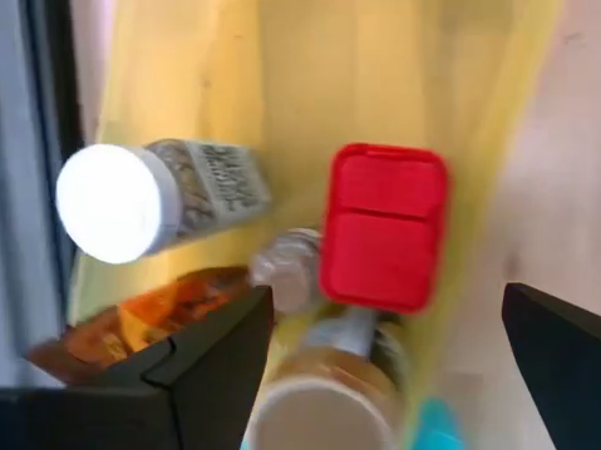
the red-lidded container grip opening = 46 millimetres
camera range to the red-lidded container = 157 millimetres
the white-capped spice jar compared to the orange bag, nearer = the white-capped spice jar
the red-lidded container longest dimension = 65 millimetres
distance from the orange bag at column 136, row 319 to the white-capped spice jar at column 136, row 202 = 69 millimetres
